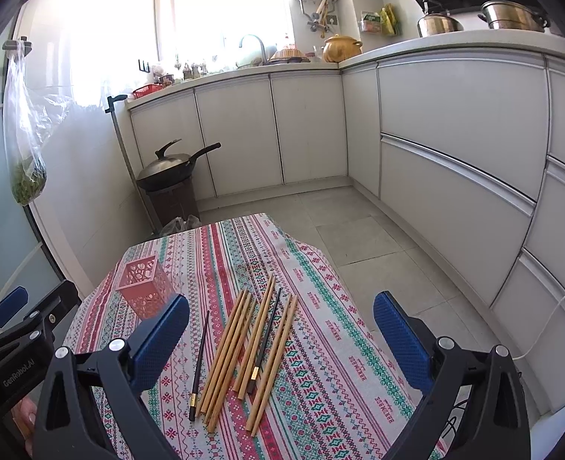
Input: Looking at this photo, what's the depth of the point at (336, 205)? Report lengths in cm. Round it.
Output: About 125 centimetres
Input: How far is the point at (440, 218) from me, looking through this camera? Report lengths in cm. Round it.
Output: About 63 centimetres
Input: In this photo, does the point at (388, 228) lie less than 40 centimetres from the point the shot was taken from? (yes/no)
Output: No
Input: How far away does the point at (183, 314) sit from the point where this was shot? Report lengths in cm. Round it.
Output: About 10 centimetres
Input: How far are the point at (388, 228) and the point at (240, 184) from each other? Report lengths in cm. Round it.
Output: About 85 centimetres
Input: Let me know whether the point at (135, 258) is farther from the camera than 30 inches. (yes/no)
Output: No
